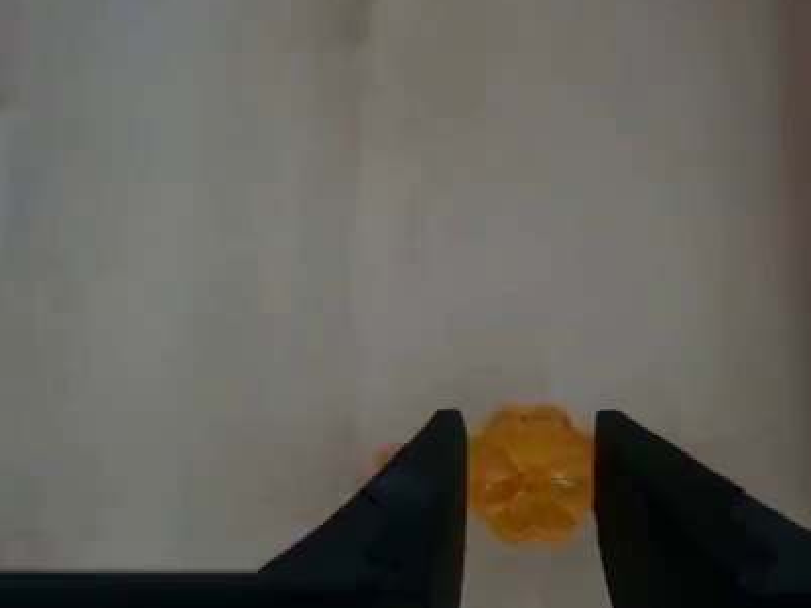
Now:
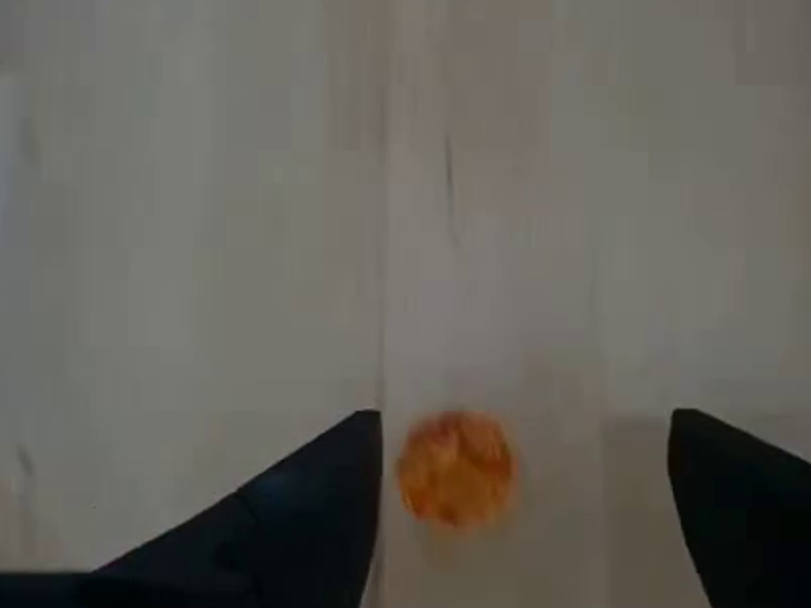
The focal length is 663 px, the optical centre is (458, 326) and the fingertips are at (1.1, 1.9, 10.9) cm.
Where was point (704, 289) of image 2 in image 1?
[635, 298]
